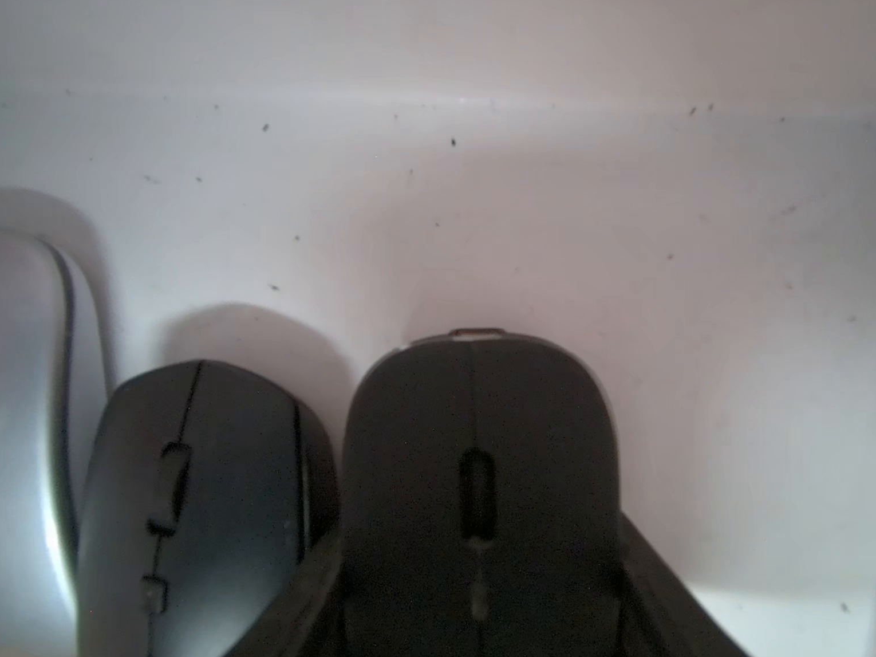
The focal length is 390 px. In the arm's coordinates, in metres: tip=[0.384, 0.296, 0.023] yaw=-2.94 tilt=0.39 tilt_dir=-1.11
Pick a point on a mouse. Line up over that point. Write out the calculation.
Mouse: pixel (482, 570)
Spot straight below the gripper: (476, 546)
Gap right in the picture ≈ 0.004 m
Gap up in the picture ≈ 0.014 m, ignoring height (the point only appears below the landing spot because of the viewpoint)
Picture right, in the arm's axes = (cos(yaw), sin(yaw)) = (cos(-2.94), sin(-2.94)) = (-0.980, -0.200)
Picture up, in the arm's axes = (-sin(yaw), cos(yaw)) = (0.200, -0.980)
Move = gap right · picture right + gap up · picture up = 0.004 · (-0.980, -0.200) + 0.014 · (0.200, -0.980) = (-0.001, -0.015) m
Target = tip + move = (0.384, 0.296) + (-0.001, -0.015) = (0.383, 0.281) m
Distance to move = √((-0.001)² + (-0.015)²) = 0.015 m
Lined up before moving (within 0.02 m)? 0.015 < 0.02, so yes
